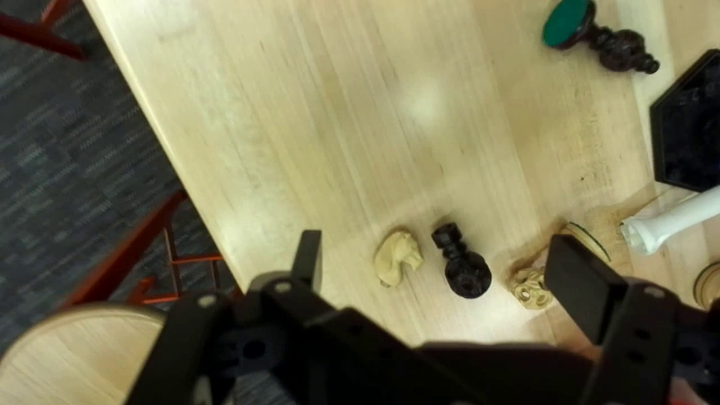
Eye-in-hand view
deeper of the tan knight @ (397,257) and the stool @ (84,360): the stool
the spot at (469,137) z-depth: 0.243 meters
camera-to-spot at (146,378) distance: 0.082 meters
